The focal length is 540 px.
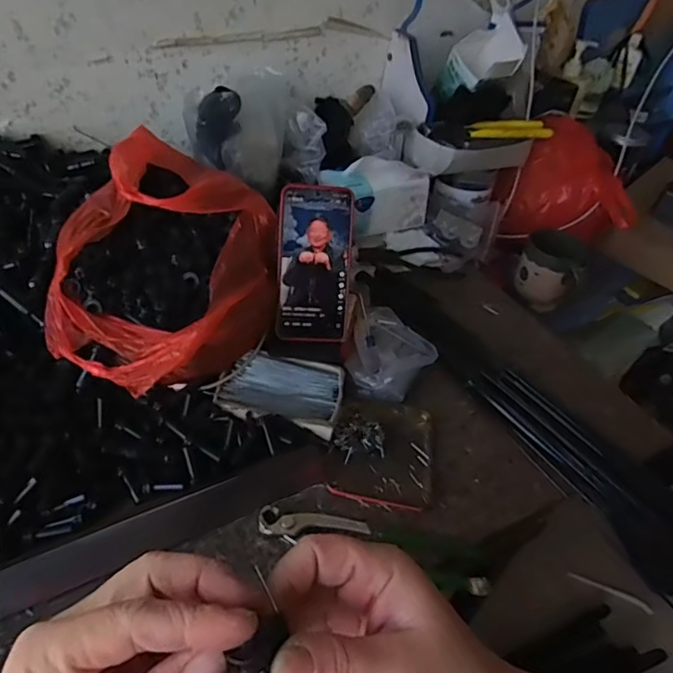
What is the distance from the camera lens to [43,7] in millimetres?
606

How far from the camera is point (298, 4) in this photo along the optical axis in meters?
0.76

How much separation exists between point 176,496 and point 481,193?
0.67m

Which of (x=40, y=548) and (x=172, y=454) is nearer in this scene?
(x=40, y=548)

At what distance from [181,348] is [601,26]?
112.5cm

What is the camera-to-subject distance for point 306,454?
21.24 inches

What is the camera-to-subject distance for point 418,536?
50.6cm

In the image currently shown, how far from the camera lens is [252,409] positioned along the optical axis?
53.8 cm

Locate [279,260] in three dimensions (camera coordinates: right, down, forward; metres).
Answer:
(-0.062, -0.081, 0.565)

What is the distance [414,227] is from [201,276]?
1.327ft

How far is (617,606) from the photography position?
51.98 inches

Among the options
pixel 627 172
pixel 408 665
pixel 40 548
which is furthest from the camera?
pixel 627 172

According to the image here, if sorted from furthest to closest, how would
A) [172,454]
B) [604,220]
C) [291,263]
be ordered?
1. [604,220]
2. [291,263]
3. [172,454]

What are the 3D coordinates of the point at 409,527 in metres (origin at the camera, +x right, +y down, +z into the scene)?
(0.066, 0.176, 0.511)

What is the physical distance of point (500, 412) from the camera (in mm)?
623

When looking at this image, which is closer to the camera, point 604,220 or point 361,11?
point 361,11

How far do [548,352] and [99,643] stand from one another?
24.64 inches

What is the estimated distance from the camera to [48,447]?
1.530ft

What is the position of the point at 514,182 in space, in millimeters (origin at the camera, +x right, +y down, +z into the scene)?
(299, -261, 918)

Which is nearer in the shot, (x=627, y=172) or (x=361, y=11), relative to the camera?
(x=361, y=11)

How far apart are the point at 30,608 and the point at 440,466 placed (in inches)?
15.24

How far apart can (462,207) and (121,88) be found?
0.54m

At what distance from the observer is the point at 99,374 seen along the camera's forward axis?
1.610 ft
